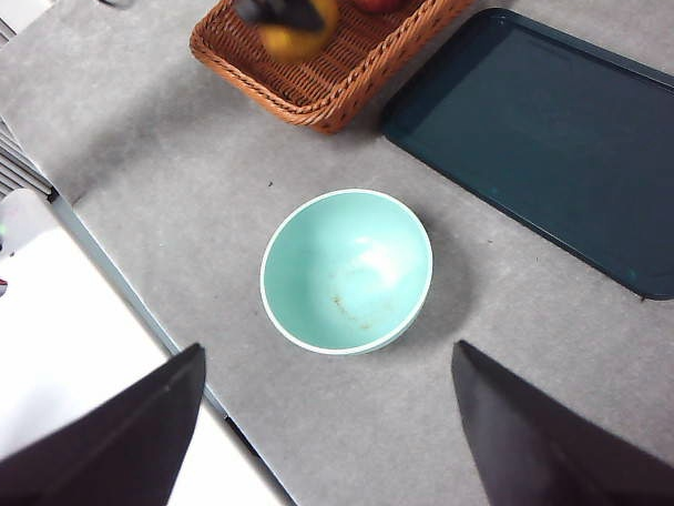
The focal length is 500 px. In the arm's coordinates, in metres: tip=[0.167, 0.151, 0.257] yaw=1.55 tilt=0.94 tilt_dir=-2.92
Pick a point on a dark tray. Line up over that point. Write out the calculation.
Dark tray: at (552, 125)
Going straight down, the gripper lands at: (440, 464)
Gap right in the picture ≈ 0.113 m
Gap up in the picture ≈ 0.240 m
Picture right, in the arm's axes = (cos(yaw), sin(yaw)) = (cos(1.55), sin(1.55)) = (0.021, 1.000)
Picture up, in the arm's axes = (-sin(yaw), cos(yaw)) = (-1.000, 0.021)
Move = gap right × picture right + gap up × picture up = 0.113 × (0.021, 1.000) + 0.240 × (-1.000, 0.021) = (-0.238, 0.118) m
New position = tip + move = (0.167, 0.151) + (-0.238, 0.118) = (-0.071, 0.269) m
Distance to move = √((-0.238)² + 0.118²) = 0.266 m
Lined up already (within 0.02 m)? 0.266 ≥ 0.02, so no
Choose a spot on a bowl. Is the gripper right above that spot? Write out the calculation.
Bowl: at (347, 262)
Going straight down, the gripper lands at: (440, 464)
Gap right in the picture ≈ -0.056 m
Gap up in the picture ≈ 0.145 m
Picture right, in the arm's axes = (cos(yaw), sin(yaw)) = (cos(1.55), sin(1.55)) = (0.021, 1.000)
Picture up, in the arm's axes = (-sin(yaw), cos(yaw)) = (-1.000, 0.021)
Move = gap right × picture right + gap up × picture up = -0.056 × (0.021, 1.000) + 0.145 × (-1.000, 0.021) = (-0.146, -0.053) m
New position = tip + move = (0.167, 0.151) + (-0.146, -0.053) = (0.021, 0.098) m
Distance to move = √((-0.146)² + (-0.053)²) = 0.155 m
Lined up (within 0.02 m)? 0.155 ≥ 0.02, so no
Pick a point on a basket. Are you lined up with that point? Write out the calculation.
Basket: at (305, 89)
Going straight down, the gripper lands at: (440, 464)
Gap right in the picture ≈ -0.093 m
Gap up in the picture ≈ 0.330 m
Picture right, in the arm's axes = (cos(yaw), sin(yaw)) = (cos(1.55), sin(1.55)) = (0.021, 1.000)
Picture up, in the arm's axes = (-sin(yaw), cos(yaw)) = (-1.000, 0.021)
Move = gap right × picture right + gap up × picture up = -0.093 × (0.021, 1.000) + 0.330 × (-1.000, 0.021) = (-0.332, -0.086) m
New position = tip + move = (0.167, 0.151) + (-0.332, -0.086) = (-0.165, 0.065) m
Distance to move = √((-0.332)² + (-0.086)²) = 0.343 m
Lined up (within 0.02 m)? 0.343 ≥ 0.02, so no
